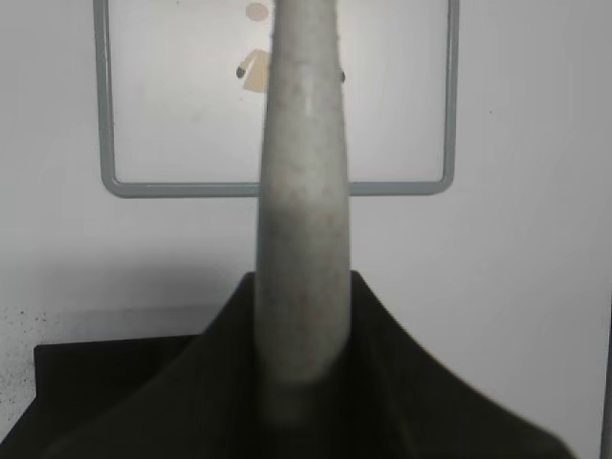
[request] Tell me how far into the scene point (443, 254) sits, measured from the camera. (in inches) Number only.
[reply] 12.9
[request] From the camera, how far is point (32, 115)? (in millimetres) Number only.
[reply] 279
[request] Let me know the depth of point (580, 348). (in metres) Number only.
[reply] 0.349
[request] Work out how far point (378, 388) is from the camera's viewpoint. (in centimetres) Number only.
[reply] 7.2
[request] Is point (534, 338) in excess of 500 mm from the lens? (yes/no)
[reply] No.
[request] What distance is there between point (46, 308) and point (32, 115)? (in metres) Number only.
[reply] 0.117
